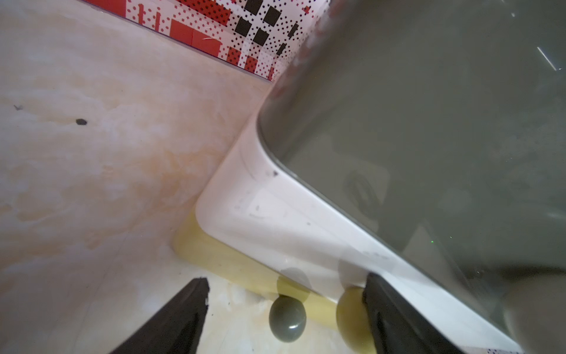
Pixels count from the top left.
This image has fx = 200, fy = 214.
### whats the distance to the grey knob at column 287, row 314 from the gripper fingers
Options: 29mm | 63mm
63mm

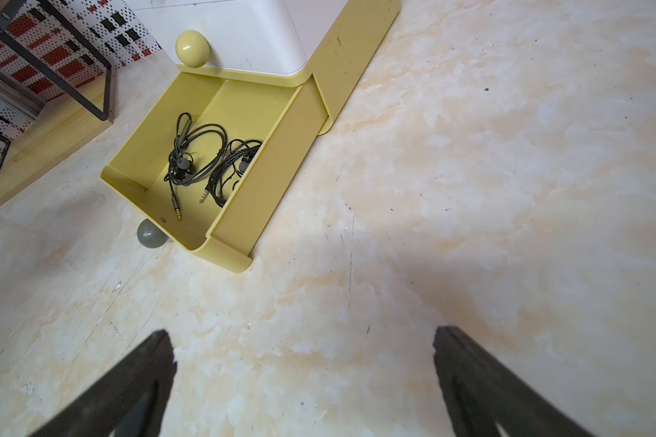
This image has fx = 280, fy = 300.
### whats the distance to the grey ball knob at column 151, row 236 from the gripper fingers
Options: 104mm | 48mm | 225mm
225mm

